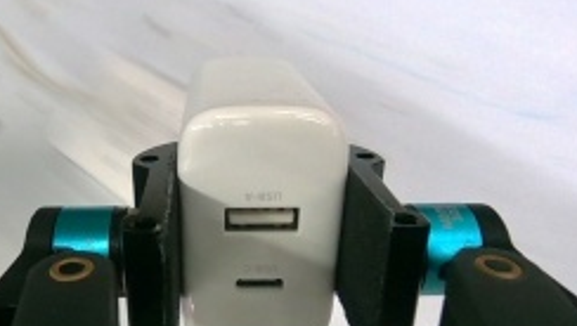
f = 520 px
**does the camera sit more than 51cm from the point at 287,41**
no

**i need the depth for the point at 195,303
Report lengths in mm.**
108mm

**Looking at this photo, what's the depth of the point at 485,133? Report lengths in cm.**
31.3cm

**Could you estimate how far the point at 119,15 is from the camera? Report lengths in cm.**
40.2cm

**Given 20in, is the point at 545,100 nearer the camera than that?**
yes

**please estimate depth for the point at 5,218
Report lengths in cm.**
37.7cm

